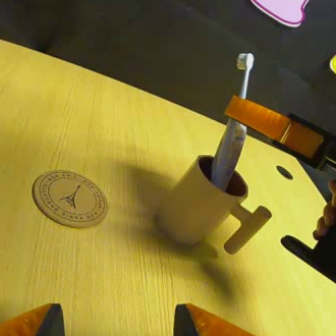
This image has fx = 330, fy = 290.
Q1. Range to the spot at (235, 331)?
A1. Approx. 0.117 meters

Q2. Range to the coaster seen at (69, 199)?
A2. Approx. 0.355 meters

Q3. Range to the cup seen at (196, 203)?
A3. Approx. 0.371 meters

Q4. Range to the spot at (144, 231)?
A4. Approx. 0.383 meters

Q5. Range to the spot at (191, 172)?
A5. Approx. 0.368 meters

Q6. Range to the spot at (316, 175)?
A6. Approx. 0.961 meters

